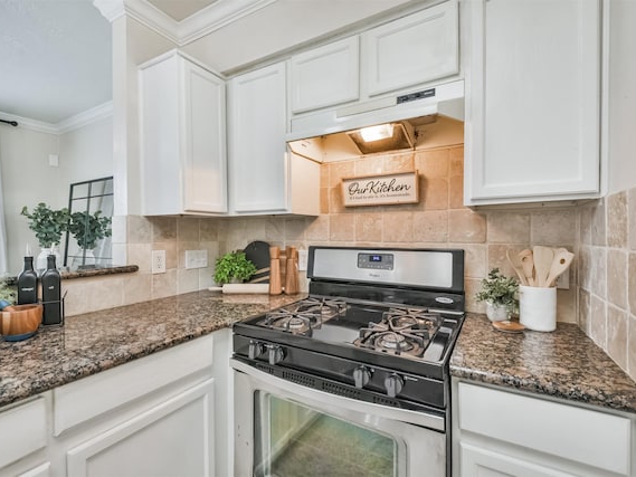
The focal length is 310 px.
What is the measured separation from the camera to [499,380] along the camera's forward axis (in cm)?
80

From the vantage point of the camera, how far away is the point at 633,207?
0.79 meters

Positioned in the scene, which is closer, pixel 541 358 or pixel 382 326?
pixel 541 358

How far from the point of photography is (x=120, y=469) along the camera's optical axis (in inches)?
36.4

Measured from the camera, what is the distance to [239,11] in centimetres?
147

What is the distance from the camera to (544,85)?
1.02 meters

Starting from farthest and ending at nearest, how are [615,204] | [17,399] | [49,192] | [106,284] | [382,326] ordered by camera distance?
[49,192] > [106,284] > [382,326] > [615,204] > [17,399]

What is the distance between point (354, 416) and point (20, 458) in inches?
33.4

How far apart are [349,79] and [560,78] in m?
0.76

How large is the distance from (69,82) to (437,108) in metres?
3.08

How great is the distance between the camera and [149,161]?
1588mm

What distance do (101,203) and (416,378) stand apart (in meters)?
3.49

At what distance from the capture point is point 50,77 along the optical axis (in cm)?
252

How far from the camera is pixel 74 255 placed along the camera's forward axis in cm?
332

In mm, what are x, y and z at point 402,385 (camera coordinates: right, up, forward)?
(240, -419, 896)

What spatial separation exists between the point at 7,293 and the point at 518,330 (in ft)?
6.05

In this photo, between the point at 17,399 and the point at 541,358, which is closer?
the point at 17,399

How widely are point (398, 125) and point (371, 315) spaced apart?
839 millimetres

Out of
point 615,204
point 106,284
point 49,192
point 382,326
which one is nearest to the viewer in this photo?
point 615,204

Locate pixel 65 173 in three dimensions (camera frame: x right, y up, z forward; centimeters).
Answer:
(-308, 79, 372)

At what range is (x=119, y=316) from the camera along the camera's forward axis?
4.40 ft

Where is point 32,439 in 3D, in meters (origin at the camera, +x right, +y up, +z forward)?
(-0.69, -0.48, 0.73)

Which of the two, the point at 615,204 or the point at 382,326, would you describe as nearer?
the point at 615,204
